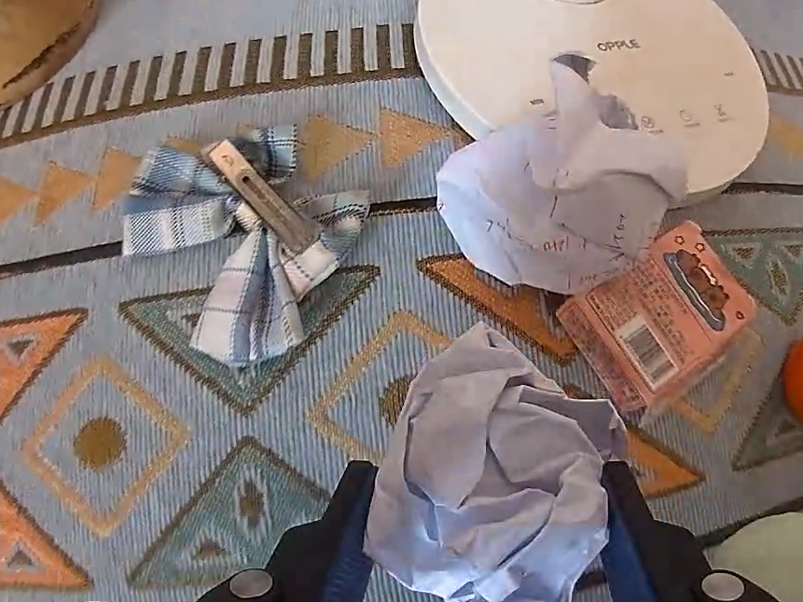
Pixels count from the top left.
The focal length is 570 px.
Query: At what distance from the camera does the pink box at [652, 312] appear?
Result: Roughly 16.9cm from the viewpoint.
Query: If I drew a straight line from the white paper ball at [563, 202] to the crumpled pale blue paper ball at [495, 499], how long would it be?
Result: Estimated: 8.0cm.
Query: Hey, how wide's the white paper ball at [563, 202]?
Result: Approximately 5.3cm.
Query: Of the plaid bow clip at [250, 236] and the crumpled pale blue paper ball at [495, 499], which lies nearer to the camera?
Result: The crumpled pale blue paper ball is closer.
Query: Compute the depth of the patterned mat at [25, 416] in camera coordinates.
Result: Estimated at 13.9cm.
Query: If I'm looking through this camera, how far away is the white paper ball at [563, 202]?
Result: I'd estimate 14.1cm.
